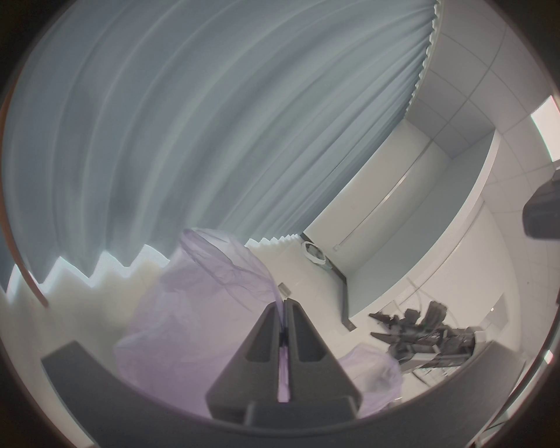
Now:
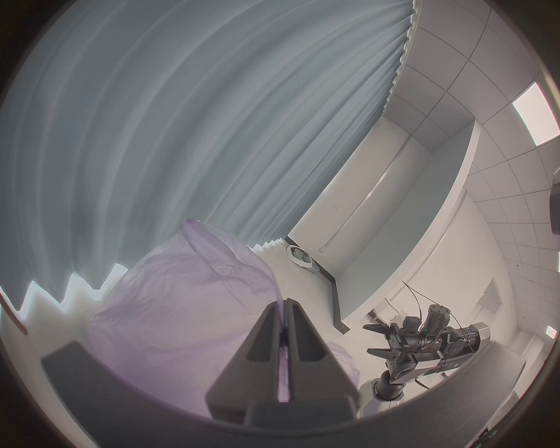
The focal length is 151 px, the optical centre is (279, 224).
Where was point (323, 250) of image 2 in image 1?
[337, 249]
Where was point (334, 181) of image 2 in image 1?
[352, 181]
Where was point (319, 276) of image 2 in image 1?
[331, 274]
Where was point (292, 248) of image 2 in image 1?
[307, 244]
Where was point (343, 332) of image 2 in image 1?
[350, 330]
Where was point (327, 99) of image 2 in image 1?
[348, 103]
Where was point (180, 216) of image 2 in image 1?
[209, 206]
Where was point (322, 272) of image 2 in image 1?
[334, 270]
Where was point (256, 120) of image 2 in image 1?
[282, 123]
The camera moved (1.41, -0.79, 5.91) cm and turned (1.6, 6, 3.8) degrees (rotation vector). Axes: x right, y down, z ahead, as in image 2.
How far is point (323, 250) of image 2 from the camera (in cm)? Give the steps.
Match in image 1: (337, 249)
Lens distortion: small
Without the rotation = (337, 249) rotated by (-1.6, -6, -3.8) degrees = (321, 249)
Shift in x = 321 - 323 = -2 px, too small to triangulate
Estimated depth ≈ 218.9 cm
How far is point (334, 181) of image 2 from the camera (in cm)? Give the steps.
Match in image 1: (352, 181)
Lens distortion: too large to triangulate
Estimated depth ≈ 205.6 cm
